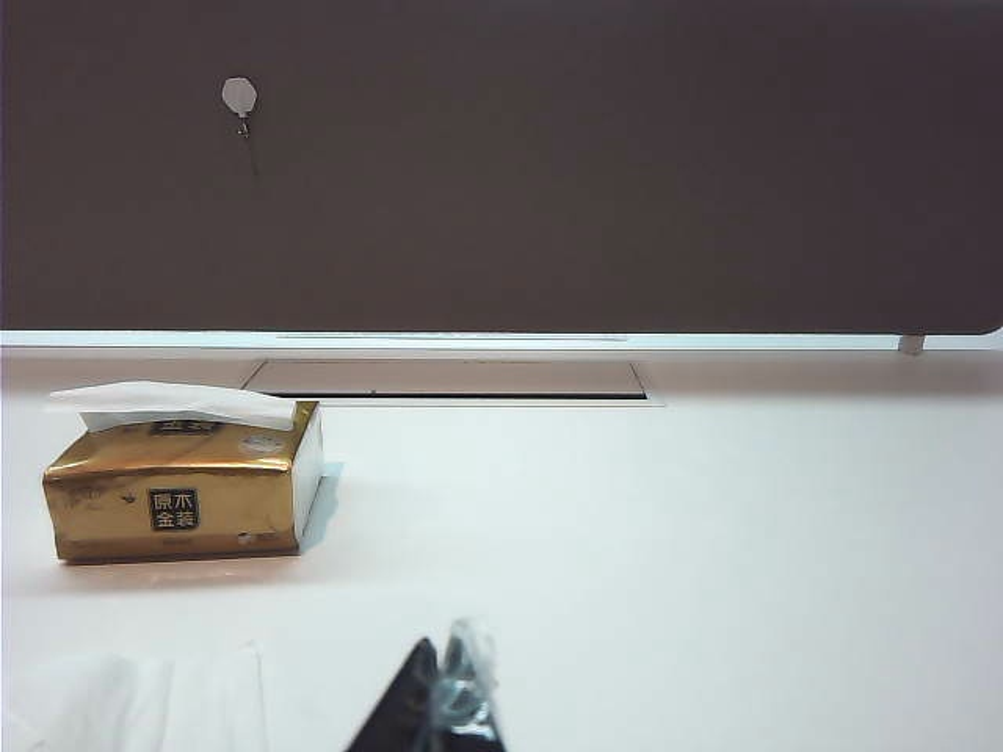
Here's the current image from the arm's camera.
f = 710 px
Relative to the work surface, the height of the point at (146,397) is 9 centimetres.
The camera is 26 centimetres above the work surface.
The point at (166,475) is 6 centimetres above the work surface.
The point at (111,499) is 4 centimetres above the work surface.
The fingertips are 19 centimetres off the work surface.
